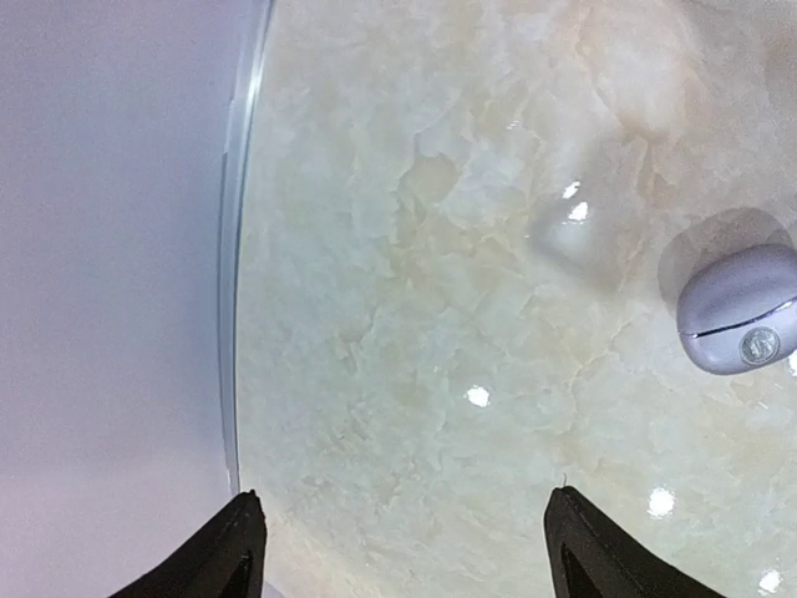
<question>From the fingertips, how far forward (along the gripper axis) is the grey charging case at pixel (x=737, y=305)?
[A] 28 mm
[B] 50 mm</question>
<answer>B</answer>
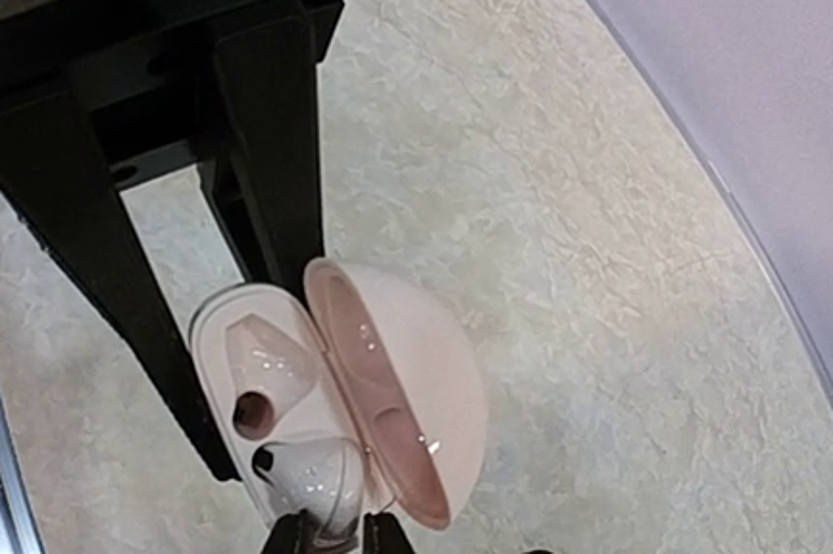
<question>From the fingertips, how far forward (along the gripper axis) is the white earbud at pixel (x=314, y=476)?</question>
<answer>7 mm</answer>
